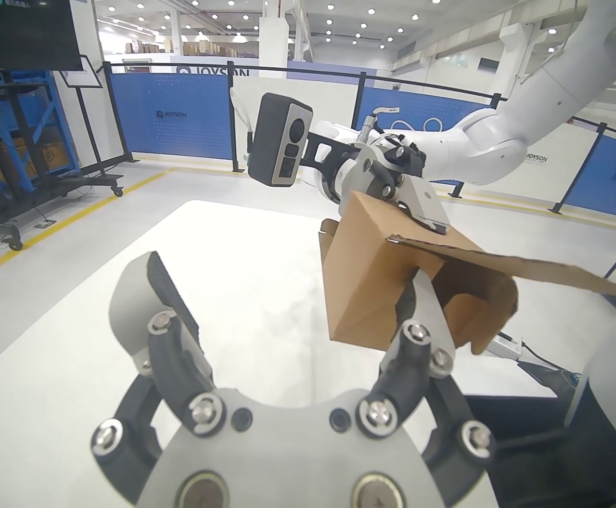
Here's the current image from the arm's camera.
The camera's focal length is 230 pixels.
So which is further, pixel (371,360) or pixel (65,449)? Pixel (371,360)
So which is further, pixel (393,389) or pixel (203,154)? Pixel (203,154)
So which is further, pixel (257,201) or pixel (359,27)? Pixel (359,27)
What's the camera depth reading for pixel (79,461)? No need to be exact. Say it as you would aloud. One hundred ninety-two millimetres
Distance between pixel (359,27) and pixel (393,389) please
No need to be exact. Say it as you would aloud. Seven thousand thirty-five millimetres
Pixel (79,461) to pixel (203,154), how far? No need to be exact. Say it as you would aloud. Three thousand three hundred fifty-one millimetres
